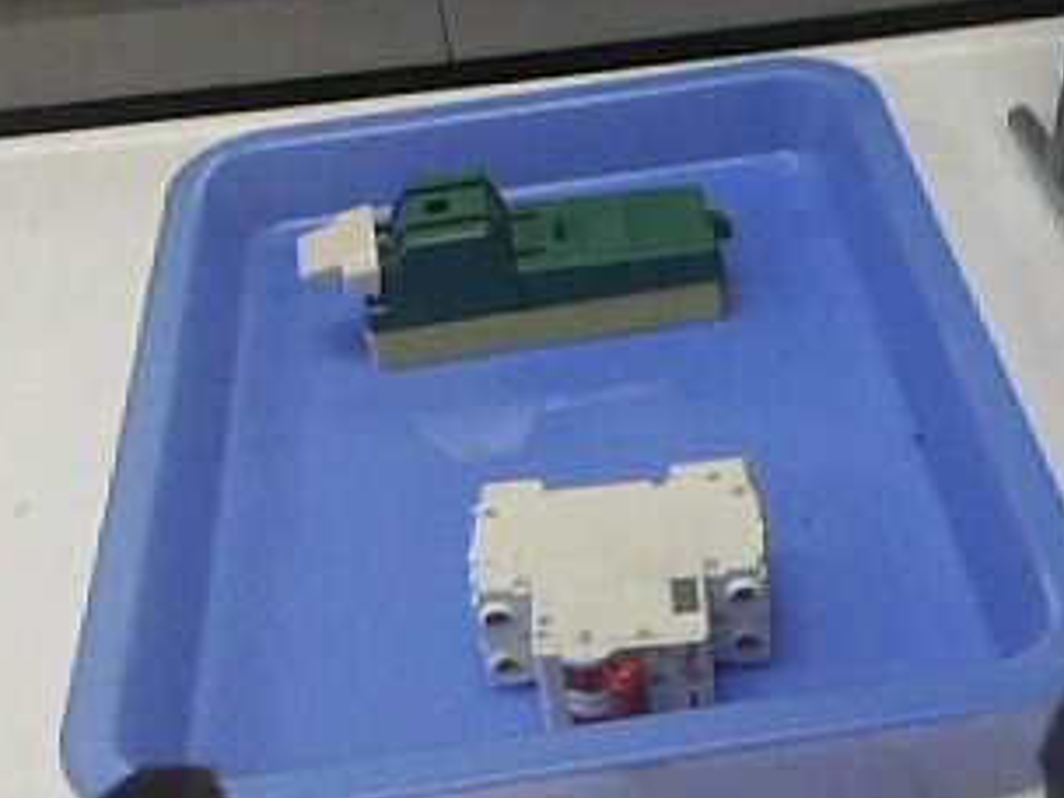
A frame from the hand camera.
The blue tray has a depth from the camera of 453 millimeters.
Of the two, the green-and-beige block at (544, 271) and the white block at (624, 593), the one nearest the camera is the white block.
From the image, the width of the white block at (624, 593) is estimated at 73 millimeters.
